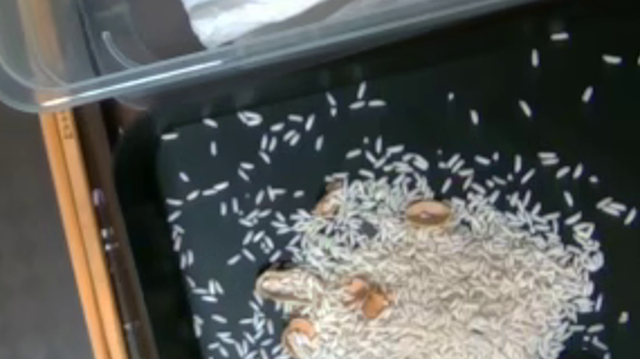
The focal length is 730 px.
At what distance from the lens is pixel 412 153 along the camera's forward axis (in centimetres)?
31.0

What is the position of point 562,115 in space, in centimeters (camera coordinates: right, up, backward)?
(9.4, 2.6, -31.2)

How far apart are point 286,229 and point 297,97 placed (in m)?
0.056

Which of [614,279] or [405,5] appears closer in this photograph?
[405,5]

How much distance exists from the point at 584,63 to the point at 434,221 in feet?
0.279

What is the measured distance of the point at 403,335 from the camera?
1.035ft

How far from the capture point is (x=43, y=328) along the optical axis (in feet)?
1.018

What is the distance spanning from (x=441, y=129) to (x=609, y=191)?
0.228ft

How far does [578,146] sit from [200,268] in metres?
0.160

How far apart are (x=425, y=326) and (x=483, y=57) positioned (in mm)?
112

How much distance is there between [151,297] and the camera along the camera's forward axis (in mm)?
297

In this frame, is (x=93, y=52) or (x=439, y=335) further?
(x=439, y=335)

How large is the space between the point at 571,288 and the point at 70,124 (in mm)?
215

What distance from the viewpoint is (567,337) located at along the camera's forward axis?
32.1 centimetres

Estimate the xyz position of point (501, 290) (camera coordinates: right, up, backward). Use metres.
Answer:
(0.071, -0.044, -0.316)

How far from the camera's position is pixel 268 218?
0.310 meters

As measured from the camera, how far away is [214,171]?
307mm

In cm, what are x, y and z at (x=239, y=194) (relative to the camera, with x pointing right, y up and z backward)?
(-3.5, -0.6, -30.9)

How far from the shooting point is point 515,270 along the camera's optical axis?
0.316 m

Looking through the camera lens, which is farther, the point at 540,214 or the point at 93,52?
the point at 540,214

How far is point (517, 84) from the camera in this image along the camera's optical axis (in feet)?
1.016
